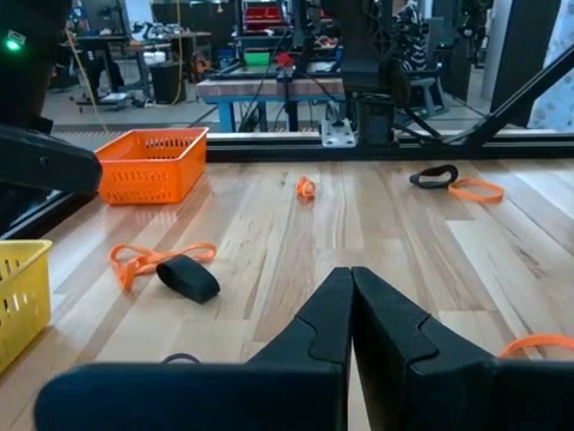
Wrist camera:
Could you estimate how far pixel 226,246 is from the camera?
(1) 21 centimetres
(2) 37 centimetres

2

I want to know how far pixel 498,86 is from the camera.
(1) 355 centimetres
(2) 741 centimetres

1

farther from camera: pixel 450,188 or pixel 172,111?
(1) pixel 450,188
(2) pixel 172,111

2

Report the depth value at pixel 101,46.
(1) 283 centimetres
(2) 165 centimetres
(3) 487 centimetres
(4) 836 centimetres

3

